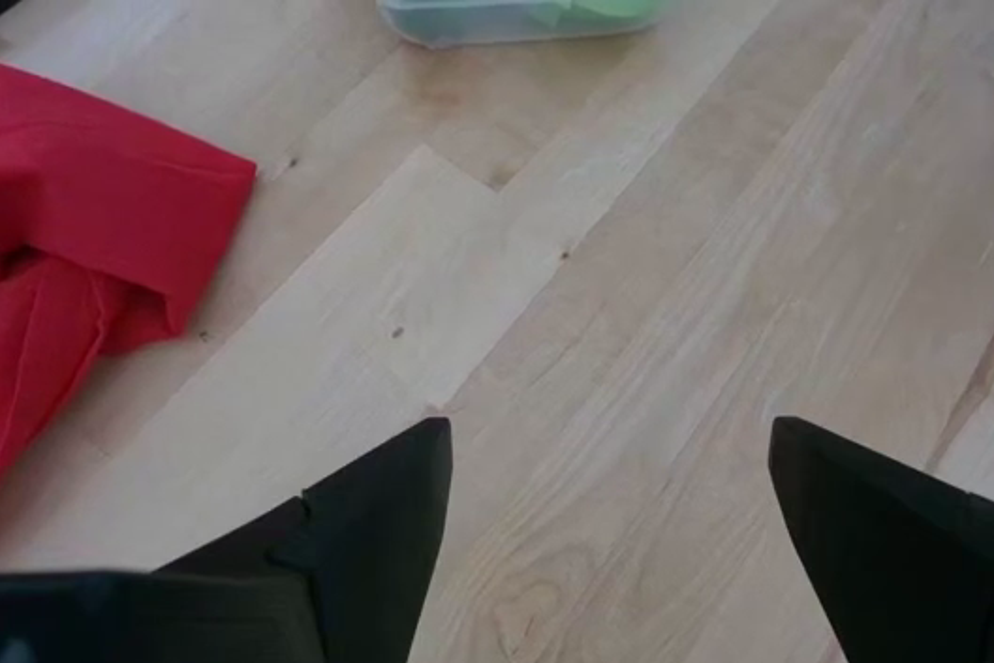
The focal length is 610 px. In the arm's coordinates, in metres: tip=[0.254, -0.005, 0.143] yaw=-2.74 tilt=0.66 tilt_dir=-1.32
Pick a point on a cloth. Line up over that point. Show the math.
Cloth: pixel (98, 198)
Where the gripper would land: (544, 498)
Gap right in the picture ≈ -0.177 m
Gap up in the picture ≈ 0.110 m
Picture right, in the arm's axes = (cos(yaw), sin(yaw)) = (cos(-2.74), sin(-2.74)) = (-0.920, -0.391)
Picture up, in the arm's axes = (-sin(yaw), cos(yaw)) = (0.391, -0.920)
Move = gap right × picture right + gap up × picture up = -0.177 × (-0.920, -0.391) + 0.110 × (0.391, -0.920) = (0.206, -0.032) m
Goal = tip + move = (0.254, -0.005) + (0.206, -0.032) = (0.460, -0.037) m
Distance to move = √(0.206² + (-0.032)²) = 0.208 m
Lined up to begin with (within 0.02 m)? 0.208 ≥ 0.02, so no
